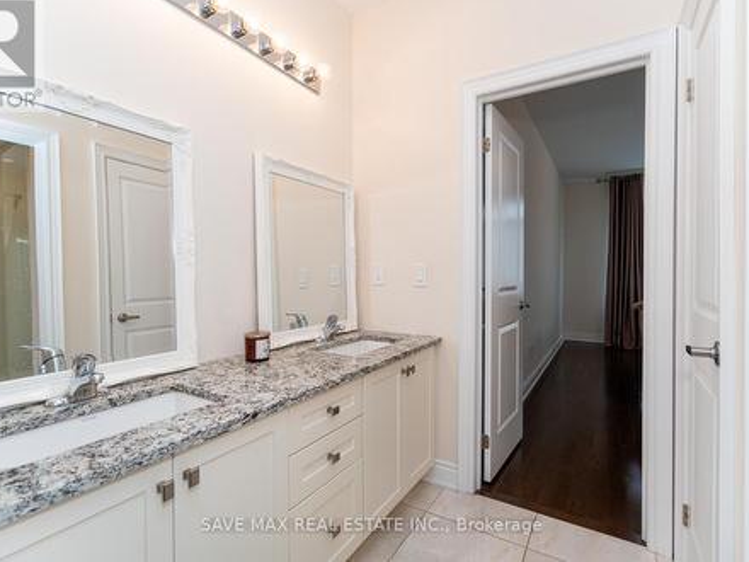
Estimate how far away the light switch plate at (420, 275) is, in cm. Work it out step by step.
Edge pixels: (420, 263), (420, 287)
Real size: about 14.0 cm
Apparent size = 287 - 263 = 24 px
Focal length: about 400 px
Distance = focal length * real size / apparent size = 400 * 14.0 / 24 = 233.3 cm
